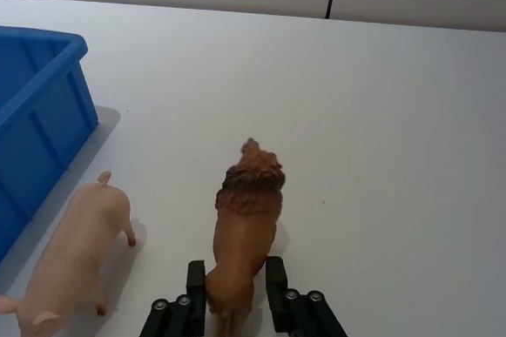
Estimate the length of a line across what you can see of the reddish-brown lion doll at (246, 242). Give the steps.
Physical size ≈ 2.8 cm
Edges: (214, 235), (270, 248)
Apparent size = √((270 - 214)² + (248 - 235)²) = 57 px
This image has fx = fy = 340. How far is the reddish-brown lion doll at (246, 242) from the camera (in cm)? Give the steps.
Distance = focal length × physical size / apparent size = 340 × 2.8 / 57 = 16.7 cm
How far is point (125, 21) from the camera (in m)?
0.41
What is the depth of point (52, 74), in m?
0.22
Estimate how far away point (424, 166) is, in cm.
25.4
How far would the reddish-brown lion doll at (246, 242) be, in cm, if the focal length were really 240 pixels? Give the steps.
Distance = focal length × physical size / apparent size = 240 × 2.8 / 57 = 11.8 cm
